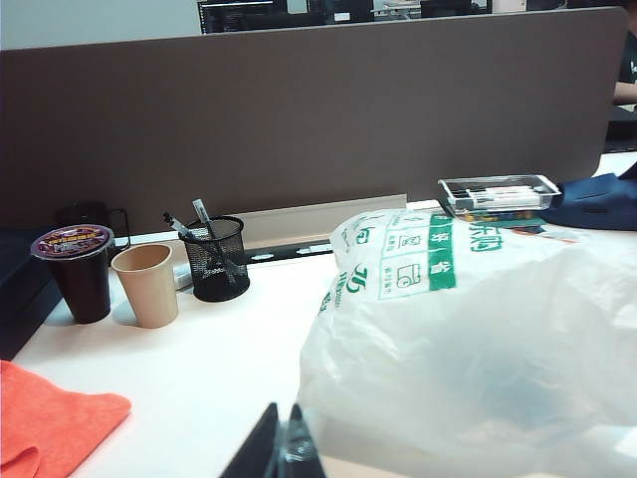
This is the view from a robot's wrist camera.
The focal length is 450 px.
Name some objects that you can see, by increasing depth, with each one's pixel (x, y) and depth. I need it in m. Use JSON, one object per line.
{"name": "white plastic bag", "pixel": [436, 334], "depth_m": 0.349}
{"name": "red cloth", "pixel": [47, 430], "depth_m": 0.437}
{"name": "brown paper cup", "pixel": [145, 273], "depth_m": 0.553}
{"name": "pen", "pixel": [174, 223], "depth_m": 0.620}
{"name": "black mesh pen holder", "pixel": [214, 250], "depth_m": 0.626}
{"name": "pen", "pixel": [199, 207], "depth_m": 0.673}
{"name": "black mug", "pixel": [80, 212], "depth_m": 0.756}
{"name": "clear plastic box", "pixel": [466, 195], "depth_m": 0.767}

